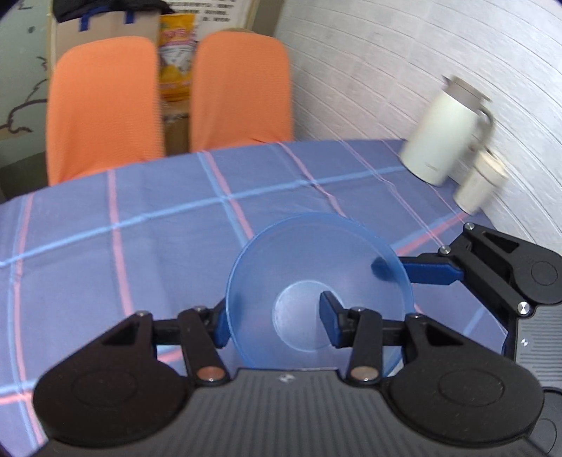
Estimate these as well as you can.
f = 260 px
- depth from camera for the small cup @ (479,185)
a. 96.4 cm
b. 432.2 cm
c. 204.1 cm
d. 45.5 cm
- d
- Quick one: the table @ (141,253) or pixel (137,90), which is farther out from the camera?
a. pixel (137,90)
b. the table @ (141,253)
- a
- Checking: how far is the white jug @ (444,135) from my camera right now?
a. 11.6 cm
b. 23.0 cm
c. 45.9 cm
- c
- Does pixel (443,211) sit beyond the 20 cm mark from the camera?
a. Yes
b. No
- a
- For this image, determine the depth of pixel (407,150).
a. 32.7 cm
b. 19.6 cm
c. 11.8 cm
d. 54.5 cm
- d
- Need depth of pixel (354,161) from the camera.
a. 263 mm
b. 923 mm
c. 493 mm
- c
